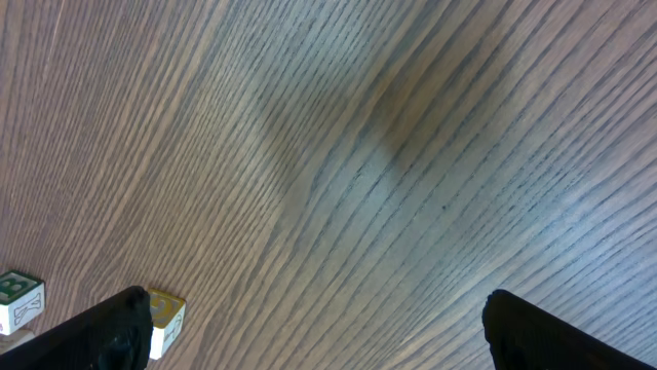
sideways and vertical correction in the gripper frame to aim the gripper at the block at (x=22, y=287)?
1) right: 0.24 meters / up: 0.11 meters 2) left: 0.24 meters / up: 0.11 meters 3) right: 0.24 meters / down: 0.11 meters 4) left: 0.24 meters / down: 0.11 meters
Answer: 4)
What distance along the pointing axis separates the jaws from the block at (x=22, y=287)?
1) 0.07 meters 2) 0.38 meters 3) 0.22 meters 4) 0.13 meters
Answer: 4)
